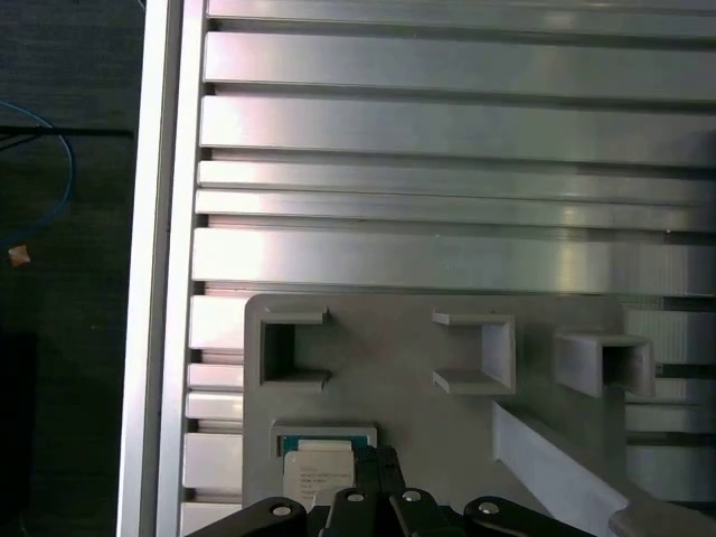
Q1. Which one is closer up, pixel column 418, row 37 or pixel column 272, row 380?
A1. It's pixel column 272, row 380.

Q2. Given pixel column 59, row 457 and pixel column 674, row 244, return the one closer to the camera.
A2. Pixel column 674, row 244, I think.

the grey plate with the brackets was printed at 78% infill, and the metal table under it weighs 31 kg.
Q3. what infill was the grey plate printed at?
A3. 78% infill

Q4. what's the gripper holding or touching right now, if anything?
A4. a small pale card-like piece with printing

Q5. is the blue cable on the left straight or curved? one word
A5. curved

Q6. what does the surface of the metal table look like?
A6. it's shiny silver metal with long parallel slots running across it.

